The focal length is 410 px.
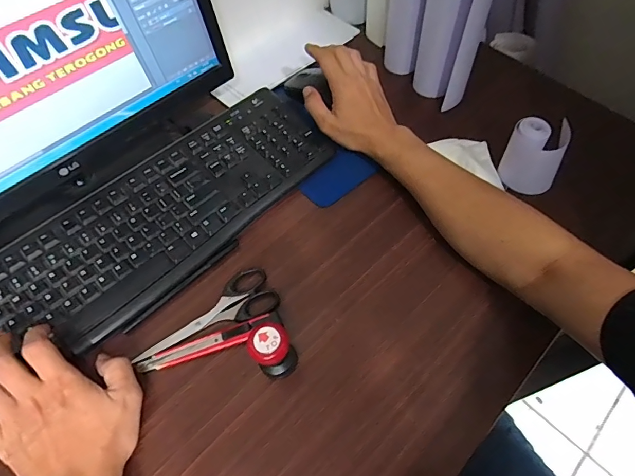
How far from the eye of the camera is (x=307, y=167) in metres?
0.525

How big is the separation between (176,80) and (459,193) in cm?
34.6

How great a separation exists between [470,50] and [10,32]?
48.0 cm

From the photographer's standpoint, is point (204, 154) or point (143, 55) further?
point (204, 154)

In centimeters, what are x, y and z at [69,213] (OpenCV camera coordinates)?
(-28.2, -2.9, 49.7)

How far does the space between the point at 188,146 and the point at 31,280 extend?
8.85 inches

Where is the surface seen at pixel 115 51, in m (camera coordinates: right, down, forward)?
(-0.198, -0.184, 0.424)

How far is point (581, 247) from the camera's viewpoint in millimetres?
374

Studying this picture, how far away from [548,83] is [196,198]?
54.7cm

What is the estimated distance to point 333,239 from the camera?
0.496 meters

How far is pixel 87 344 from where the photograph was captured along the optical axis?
0.438 m

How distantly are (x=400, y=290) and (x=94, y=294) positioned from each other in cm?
35.1

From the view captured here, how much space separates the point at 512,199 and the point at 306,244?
0.239m

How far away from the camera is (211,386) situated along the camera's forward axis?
416 mm

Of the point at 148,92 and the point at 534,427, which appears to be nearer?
the point at 148,92

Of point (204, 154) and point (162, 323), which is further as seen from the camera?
point (204, 154)

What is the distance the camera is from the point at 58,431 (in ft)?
1.184

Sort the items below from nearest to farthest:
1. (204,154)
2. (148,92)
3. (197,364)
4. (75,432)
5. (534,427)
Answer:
(75,432) → (197,364) → (148,92) → (204,154) → (534,427)

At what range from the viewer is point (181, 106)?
0.581 metres

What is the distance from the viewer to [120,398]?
384 mm

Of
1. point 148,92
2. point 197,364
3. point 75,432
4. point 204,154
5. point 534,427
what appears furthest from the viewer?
point 534,427

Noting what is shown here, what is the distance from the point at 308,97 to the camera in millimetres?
534

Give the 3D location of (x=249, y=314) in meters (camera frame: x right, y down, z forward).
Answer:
(-0.072, 0.082, 0.450)
